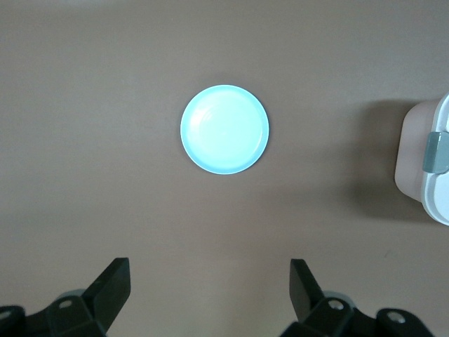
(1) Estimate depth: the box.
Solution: The depth is 16.9 inches.
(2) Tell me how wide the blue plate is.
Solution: My estimate is 7.3 inches.
